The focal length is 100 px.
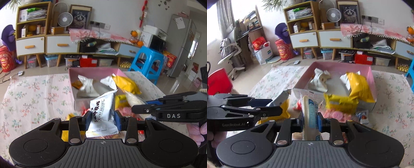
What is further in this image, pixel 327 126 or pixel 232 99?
pixel 232 99

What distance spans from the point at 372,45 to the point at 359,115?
0.99 m

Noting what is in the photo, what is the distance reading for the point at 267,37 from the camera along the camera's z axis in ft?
4.99

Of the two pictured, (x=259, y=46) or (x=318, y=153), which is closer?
(x=318, y=153)

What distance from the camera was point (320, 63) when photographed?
1.351 feet

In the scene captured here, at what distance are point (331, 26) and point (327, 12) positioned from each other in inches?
7.97

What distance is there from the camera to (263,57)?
1498 millimetres

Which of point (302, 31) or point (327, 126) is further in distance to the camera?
point (302, 31)

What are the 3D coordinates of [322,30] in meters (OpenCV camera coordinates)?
(0.122, -0.687, 0.911)

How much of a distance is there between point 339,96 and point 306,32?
3.495ft

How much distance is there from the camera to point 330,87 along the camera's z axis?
1.117 ft

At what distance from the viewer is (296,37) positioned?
107.7cm

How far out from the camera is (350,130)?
0.07m

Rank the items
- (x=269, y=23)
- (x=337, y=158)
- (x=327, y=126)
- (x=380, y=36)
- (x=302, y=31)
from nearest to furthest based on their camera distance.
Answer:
(x=337, y=158) → (x=327, y=126) → (x=380, y=36) → (x=302, y=31) → (x=269, y=23)

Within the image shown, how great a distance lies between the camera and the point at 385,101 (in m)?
0.25

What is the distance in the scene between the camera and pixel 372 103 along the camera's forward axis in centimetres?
21.1

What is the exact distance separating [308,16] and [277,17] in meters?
0.72

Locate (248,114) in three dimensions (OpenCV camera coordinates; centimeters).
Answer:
(-8.2, 3.0, 10.5)

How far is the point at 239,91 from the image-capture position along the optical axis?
1.11 meters

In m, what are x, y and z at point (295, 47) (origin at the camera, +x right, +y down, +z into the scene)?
(-0.207, -0.593, 1.187)

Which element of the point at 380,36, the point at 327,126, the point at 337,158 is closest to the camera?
the point at 337,158

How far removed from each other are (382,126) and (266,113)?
0.890ft

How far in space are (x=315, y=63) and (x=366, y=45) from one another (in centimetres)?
80.3
